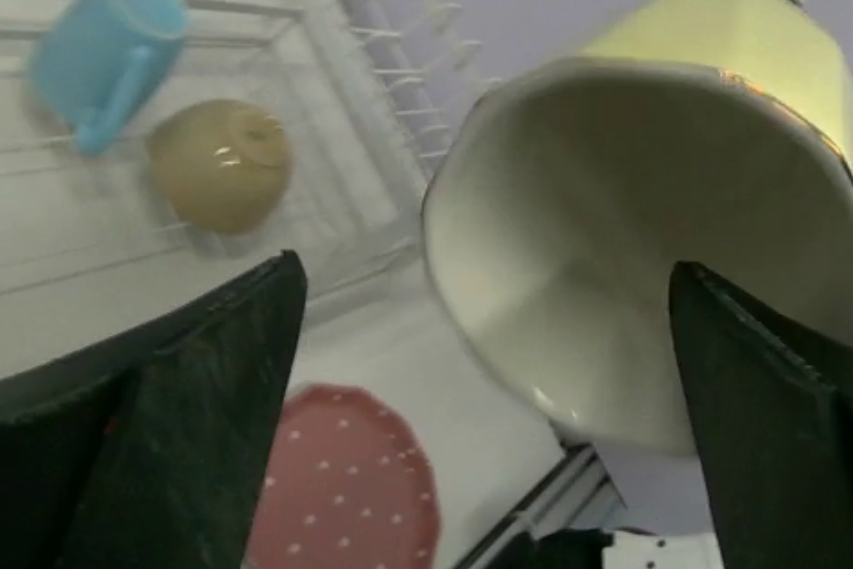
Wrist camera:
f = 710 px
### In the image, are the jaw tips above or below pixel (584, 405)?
above

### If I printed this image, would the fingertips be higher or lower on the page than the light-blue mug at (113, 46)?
lower

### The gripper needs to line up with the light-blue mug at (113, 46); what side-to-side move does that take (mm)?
left by 272

